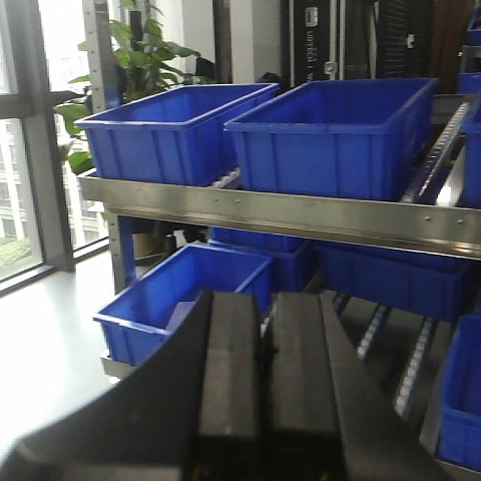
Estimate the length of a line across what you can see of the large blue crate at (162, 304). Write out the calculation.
True size ~ 53.5 cm
Edge pixels: (103, 330), (270, 258)
Apparent size = sqrt((270 - 103)**2 + (330 - 258)**2) = 182 px
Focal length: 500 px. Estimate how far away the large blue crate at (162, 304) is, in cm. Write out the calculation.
Depth = focal length * true size / apparent size = 500 * 53.5 / 182 = 147.0 cm
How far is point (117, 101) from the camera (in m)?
1.39
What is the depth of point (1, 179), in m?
2.44
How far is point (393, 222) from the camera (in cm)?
86.1
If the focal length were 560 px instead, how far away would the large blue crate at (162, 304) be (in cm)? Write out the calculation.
Depth = focal length * true size / apparent size = 560 * 53.5 / 182 = 164.6 cm
